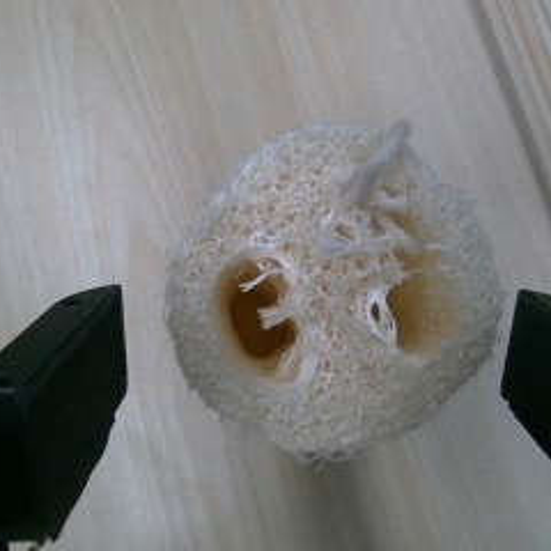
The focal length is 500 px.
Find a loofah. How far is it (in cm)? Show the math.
Position in the image: (331, 292)
Endpoints: (200, 394), (460, 193)
Size in pixels = sqrt((460 - 200)**2 + (394 - 193)**2) = 329 px
Physical size ~ 6.1 cm
Distance from the camera = focal length * physical size / size in pixels = 500 * 6.1 / 329 = 9.3 cm
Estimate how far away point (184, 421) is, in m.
0.168
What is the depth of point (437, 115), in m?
0.175
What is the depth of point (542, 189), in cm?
17.1
